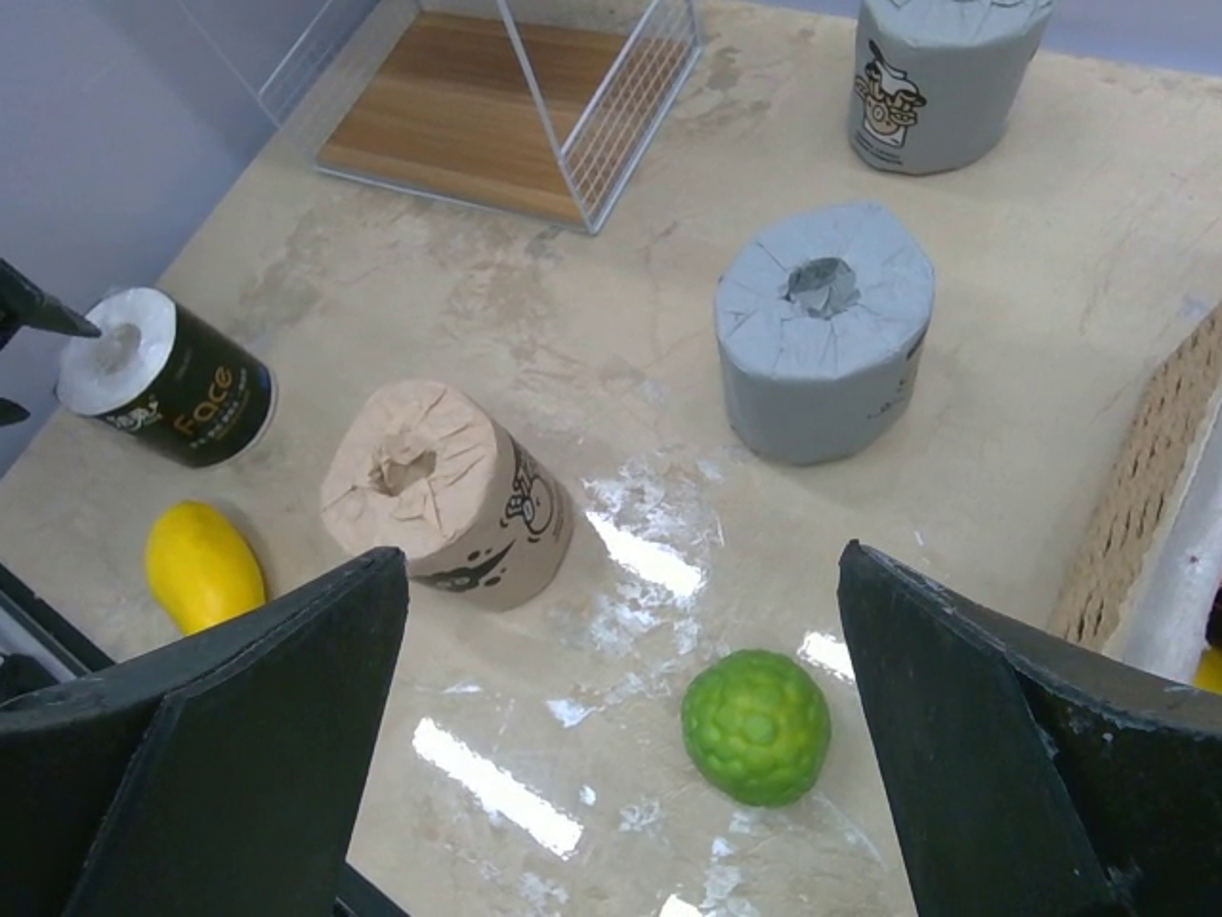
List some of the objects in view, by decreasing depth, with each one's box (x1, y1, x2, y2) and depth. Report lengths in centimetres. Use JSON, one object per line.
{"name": "yellow mango", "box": [145, 502, 265, 634], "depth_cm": 48.5}
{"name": "gray toilet paper roll", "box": [850, 0, 1054, 174], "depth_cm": 44.2}
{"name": "beige toilet paper roll", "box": [321, 380, 573, 609], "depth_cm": 39.6}
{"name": "gray toilet paper roll", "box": [714, 203, 936, 464], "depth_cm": 37.3}
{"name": "green round fruit", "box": [682, 650, 831, 808], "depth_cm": 34.8}
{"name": "wicker basket", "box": [1050, 304, 1222, 680], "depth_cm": 25.2}

